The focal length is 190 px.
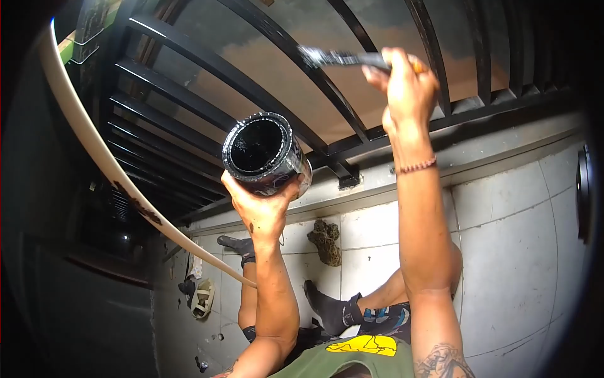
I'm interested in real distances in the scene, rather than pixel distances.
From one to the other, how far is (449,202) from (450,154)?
162 millimetres

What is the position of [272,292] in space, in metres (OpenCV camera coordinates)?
(-0.035, 0.153, 0.276)

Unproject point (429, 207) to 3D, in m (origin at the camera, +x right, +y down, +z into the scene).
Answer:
(0.147, 0.014, 0.174)

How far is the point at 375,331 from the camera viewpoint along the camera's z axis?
36.9cm

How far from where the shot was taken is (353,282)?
1.889 feet

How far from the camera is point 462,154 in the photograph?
13.37 inches

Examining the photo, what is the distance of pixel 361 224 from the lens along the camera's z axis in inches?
24.60

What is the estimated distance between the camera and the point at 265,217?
0.256m

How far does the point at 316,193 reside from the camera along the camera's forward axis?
620 mm

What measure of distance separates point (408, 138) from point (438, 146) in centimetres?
33.4

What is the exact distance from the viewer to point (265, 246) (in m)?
0.262

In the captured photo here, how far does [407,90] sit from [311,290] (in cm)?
64.3

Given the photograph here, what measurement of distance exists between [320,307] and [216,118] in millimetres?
606

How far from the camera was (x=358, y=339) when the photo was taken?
0.336 m

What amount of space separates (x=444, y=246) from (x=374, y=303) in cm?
35.8

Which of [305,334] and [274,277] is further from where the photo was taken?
[305,334]

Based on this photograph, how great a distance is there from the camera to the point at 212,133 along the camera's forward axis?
393mm

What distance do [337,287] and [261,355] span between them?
43.2cm

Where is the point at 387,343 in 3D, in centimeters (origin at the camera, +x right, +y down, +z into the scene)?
(19.1, 30.7, 27.7)
